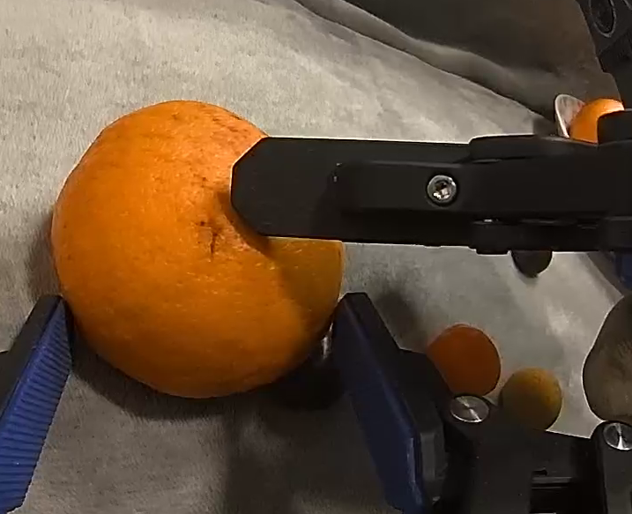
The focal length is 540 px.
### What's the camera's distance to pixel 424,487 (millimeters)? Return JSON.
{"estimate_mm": 72}

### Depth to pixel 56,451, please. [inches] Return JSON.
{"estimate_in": 4.1}

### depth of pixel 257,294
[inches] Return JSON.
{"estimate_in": 4.1}

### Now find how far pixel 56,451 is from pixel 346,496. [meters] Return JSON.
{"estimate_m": 0.077}

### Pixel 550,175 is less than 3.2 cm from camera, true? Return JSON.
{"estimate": false}

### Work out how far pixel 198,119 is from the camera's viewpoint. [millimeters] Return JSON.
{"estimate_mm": 114}

